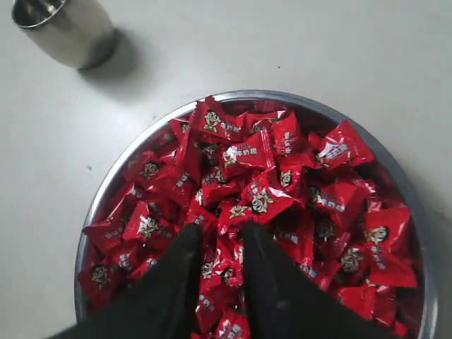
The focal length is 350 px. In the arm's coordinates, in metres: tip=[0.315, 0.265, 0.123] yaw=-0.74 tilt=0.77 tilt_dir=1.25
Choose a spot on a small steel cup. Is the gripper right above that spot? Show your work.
Small steel cup: pixel (73, 30)
Where the gripper would land: (291, 262)
Gap right in the image ≈ -0.179 m
Gap up in the image ≈ 0.198 m
Image right, in the arm's axes = (cos(yaw), sin(yaw)) = (cos(-0.74), sin(-0.74)) = (0.738, -0.674)
Image up, in the arm's axes = (-sin(yaw), cos(yaw)) = (0.674, 0.738)
Move = gap right × image right + gap up × image up = -0.179 × (0.738, -0.674) + 0.198 × (0.674, 0.738) = (0.001, 0.267) m
Target = tip + move = (0.315, 0.265) + (0.001, 0.267) = (0.316, 0.532) m
Distance to move = √(0.001² + 0.267²) = 0.267 m
Lined up (within 0.02 m)? 0.267 ≥ 0.02, so no
